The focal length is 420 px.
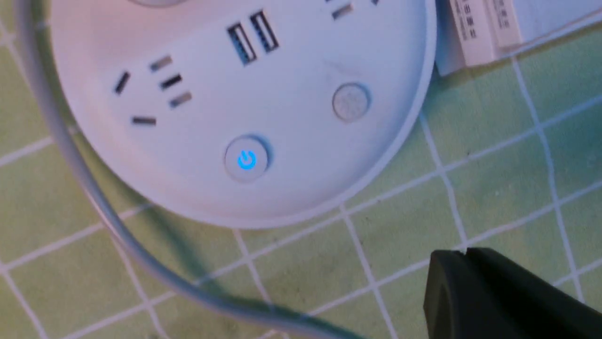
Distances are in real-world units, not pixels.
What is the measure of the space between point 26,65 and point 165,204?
80 millimetres

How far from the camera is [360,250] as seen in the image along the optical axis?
7.95 inches

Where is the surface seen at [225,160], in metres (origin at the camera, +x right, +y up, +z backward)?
(-0.028, 0.005, -0.156)

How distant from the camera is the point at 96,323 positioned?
19.3cm

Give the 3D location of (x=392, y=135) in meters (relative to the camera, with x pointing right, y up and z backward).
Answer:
(0.035, 0.015, -0.165)

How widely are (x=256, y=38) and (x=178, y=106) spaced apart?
37 mm

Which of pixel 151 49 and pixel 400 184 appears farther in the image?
pixel 400 184

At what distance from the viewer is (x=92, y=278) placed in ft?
0.62

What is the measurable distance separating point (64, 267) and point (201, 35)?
12.0 cm

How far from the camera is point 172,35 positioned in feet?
0.49

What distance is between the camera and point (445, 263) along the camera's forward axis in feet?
0.35

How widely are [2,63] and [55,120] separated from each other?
0.102 feet

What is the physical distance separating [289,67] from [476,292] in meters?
0.10

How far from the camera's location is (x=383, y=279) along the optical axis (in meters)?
0.21

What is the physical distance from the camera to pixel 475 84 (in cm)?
19.5

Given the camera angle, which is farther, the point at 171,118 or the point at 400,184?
the point at 400,184

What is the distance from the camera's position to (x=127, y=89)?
15.0 cm

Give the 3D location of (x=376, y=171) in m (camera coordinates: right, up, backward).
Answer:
(0.029, 0.001, -0.166)

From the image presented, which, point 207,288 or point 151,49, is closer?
point 151,49

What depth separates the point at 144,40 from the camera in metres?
0.15

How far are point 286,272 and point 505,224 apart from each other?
0.11 metres
